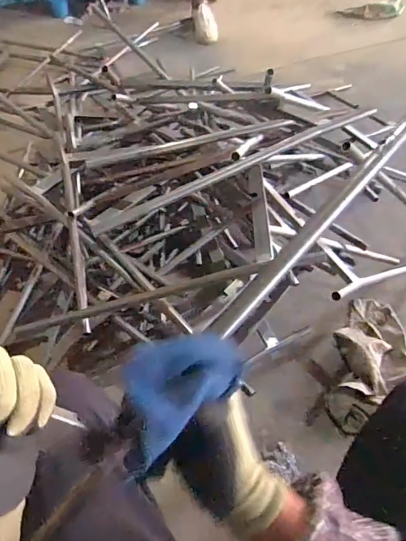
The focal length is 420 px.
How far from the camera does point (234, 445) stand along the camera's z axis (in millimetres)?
345

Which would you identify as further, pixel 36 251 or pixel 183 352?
pixel 36 251

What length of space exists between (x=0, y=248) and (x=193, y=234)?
559 mm

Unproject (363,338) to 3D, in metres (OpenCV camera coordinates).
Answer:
(0.392, 0.166, 1.031)

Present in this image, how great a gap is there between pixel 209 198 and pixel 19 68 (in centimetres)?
138.8

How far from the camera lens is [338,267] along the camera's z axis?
865 mm

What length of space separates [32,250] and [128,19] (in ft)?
5.63

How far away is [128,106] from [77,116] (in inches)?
7.27

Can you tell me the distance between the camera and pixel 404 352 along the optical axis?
103.4cm

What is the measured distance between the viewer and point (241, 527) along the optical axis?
0.35 m

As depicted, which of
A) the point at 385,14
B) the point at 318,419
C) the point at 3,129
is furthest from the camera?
the point at 385,14

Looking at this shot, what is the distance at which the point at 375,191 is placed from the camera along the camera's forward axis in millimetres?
1233

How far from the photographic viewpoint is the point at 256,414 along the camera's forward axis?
0.96 meters

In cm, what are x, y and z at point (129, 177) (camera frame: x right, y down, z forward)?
(-20.5, -25.9, 117.4)

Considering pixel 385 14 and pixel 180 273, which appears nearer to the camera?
pixel 180 273

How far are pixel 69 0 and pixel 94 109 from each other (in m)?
1.09

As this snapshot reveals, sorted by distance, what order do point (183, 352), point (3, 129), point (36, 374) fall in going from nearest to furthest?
1. point (36, 374)
2. point (183, 352)
3. point (3, 129)

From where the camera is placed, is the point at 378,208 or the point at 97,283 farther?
the point at 378,208

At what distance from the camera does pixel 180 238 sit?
1288 mm

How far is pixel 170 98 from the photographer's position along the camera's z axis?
4.423ft

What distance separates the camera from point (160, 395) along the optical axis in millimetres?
323

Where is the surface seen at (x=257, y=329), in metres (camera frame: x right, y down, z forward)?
(0.129, 0.142, 1.008)

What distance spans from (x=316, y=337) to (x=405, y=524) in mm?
539
